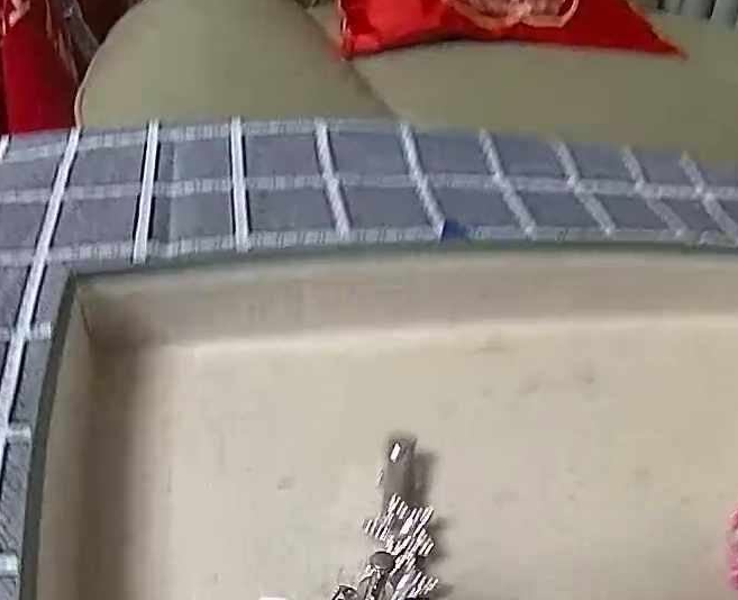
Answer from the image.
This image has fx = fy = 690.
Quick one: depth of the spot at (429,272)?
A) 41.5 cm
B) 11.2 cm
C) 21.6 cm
C
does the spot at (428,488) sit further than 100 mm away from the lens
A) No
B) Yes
B
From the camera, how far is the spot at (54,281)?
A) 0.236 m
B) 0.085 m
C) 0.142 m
A
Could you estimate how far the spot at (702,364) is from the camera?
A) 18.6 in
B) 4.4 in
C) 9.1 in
C
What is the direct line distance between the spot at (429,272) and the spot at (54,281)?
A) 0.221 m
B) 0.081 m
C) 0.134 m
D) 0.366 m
C
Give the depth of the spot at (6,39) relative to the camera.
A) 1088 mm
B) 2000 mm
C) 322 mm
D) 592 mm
D
